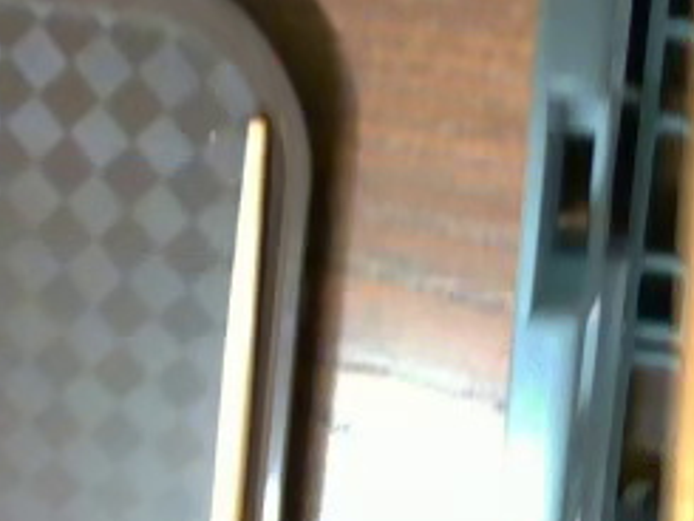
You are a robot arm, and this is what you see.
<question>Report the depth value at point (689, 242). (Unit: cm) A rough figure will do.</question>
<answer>19 centimeters.</answer>
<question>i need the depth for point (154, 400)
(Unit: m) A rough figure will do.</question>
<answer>0.26 meters.</answer>
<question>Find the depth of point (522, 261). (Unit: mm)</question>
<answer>123 millimeters.</answer>
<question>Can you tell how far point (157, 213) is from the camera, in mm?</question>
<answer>252 millimeters.</answer>
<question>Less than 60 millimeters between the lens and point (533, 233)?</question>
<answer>No.</answer>
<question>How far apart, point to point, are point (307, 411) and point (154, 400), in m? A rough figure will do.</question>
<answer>0.04 meters.</answer>
